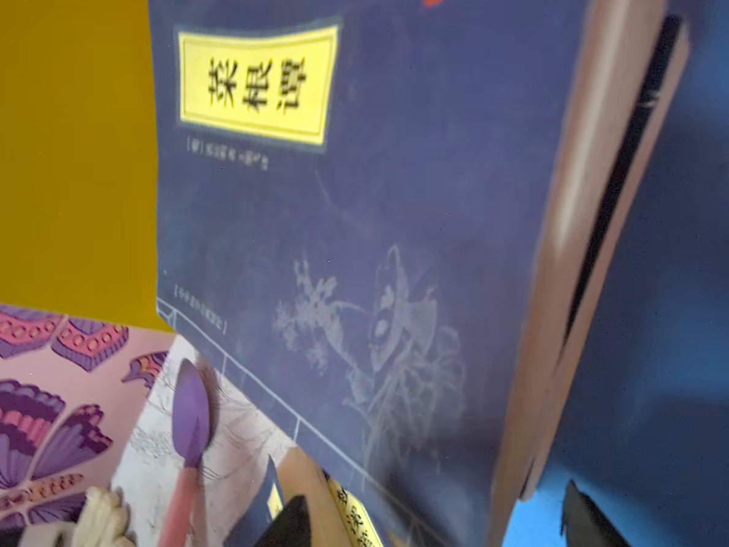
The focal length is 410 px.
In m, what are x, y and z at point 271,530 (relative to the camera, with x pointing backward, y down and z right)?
(-0.084, 0.047, -0.017)

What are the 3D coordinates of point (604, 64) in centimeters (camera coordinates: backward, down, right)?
(-6.4, -3.3, 4.0)

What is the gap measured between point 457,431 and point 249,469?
38.4 centimetres

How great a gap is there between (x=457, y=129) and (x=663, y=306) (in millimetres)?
74

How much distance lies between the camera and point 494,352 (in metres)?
0.081

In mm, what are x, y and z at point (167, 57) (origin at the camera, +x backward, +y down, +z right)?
(-191, -84, -79)

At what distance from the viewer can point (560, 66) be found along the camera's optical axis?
67 mm

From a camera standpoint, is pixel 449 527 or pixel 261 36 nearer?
pixel 449 527

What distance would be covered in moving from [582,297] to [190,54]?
17.0 centimetres

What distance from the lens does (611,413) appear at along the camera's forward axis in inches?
4.09

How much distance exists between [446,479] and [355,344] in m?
0.042

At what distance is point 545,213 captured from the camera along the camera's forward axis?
0.071 m

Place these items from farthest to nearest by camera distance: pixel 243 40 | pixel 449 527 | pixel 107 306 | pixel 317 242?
1. pixel 107 306
2. pixel 243 40
3. pixel 317 242
4. pixel 449 527

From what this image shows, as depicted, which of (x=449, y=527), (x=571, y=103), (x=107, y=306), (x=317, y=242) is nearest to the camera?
(x=571, y=103)

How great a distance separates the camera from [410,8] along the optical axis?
96mm

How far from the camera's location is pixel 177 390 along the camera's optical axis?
520 mm

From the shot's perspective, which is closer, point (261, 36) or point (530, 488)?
point (530, 488)

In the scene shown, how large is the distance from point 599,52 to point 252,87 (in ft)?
0.392

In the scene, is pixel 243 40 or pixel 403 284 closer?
pixel 403 284

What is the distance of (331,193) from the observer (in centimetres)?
12.4

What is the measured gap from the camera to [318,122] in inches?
5.04

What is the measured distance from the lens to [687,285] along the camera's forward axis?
0.099 metres
